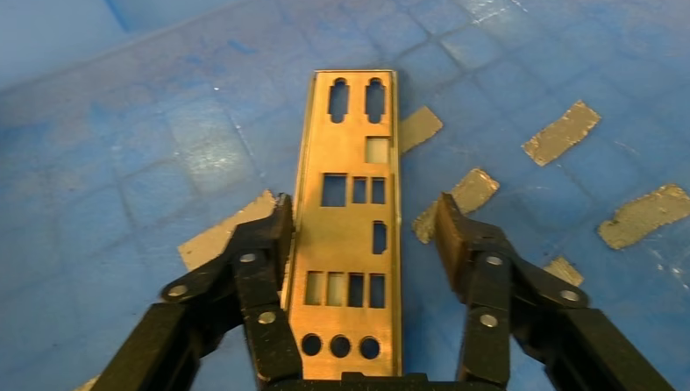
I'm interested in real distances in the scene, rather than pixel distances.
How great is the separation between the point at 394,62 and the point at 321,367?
0.180 metres

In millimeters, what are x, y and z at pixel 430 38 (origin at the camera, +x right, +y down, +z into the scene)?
(55, -102, 249)

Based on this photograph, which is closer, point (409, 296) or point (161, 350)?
point (161, 350)

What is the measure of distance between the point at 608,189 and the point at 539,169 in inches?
1.39

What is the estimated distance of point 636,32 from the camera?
24.1 centimetres

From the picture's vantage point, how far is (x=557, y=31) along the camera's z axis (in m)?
0.246

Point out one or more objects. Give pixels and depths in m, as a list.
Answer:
- plate (346, 224): 0.182 m

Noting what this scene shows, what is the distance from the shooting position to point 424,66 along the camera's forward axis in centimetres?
23.8

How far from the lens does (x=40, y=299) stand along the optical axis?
7.04 inches

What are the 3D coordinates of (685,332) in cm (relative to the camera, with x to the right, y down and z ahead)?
(14.7, 5.9, 16.2)

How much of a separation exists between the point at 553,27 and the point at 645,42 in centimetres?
5.5

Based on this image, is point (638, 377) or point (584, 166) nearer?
point (638, 377)

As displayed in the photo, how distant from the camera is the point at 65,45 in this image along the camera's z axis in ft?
0.791

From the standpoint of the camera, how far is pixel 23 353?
168 millimetres

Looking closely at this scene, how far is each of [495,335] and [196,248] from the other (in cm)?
14.5

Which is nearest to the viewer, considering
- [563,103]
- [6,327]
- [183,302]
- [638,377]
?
[638,377]

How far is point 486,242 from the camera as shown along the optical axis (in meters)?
0.133

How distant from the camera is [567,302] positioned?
105 millimetres
